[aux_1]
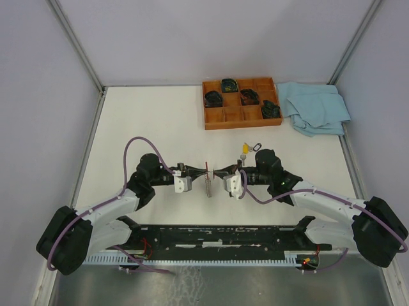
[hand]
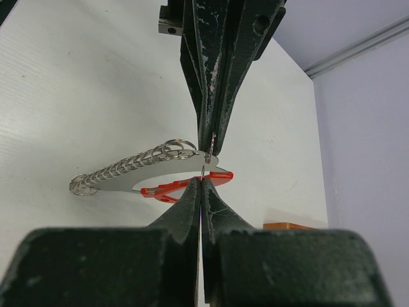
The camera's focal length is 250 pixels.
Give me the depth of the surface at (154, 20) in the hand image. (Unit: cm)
38
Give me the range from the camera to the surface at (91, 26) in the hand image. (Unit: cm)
30
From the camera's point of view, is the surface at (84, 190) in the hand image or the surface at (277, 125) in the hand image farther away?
surface at (277, 125) in the hand image
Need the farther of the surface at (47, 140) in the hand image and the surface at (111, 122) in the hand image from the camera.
surface at (111, 122) in the hand image
